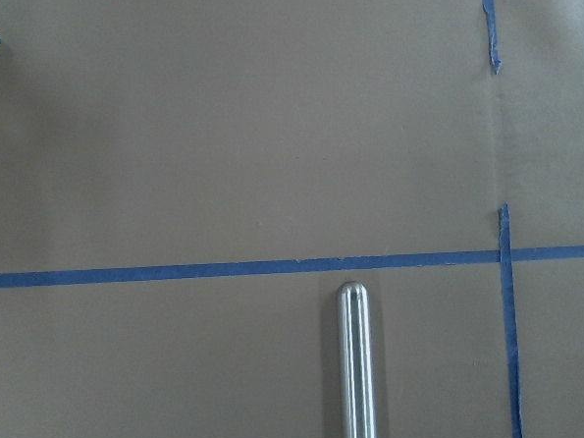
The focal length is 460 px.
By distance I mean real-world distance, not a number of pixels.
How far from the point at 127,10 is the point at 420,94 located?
23.4 centimetres

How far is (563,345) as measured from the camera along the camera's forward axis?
0.36 meters

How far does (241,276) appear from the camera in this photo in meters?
0.34

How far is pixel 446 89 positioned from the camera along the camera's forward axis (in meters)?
0.37

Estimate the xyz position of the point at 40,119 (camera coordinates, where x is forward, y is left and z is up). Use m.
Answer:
(0.328, 0.181, 0.072)

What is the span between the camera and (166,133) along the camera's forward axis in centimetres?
33.8

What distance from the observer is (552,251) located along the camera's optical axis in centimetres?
36.8

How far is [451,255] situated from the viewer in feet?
1.17

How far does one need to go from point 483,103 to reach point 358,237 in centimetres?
15.0

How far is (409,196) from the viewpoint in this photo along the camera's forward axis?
1.172ft

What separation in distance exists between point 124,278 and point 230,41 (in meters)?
0.19

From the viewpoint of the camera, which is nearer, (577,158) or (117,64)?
(117,64)

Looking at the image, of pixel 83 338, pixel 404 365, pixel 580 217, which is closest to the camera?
pixel 83 338

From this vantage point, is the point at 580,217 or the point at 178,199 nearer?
the point at 178,199

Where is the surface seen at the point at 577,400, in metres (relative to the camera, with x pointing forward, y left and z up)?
(0.362, -0.228, -0.144)

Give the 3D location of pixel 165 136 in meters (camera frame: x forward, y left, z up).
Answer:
(0.338, 0.094, 0.061)

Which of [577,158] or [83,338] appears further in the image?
[577,158]

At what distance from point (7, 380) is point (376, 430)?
26.3cm

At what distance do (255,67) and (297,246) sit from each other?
0.14 meters

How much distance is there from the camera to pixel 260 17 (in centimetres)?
35.2

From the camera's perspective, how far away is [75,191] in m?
0.33

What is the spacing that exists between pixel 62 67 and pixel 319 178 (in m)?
0.20

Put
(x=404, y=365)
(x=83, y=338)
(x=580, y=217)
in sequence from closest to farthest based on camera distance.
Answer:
(x=83, y=338) < (x=404, y=365) < (x=580, y=217)
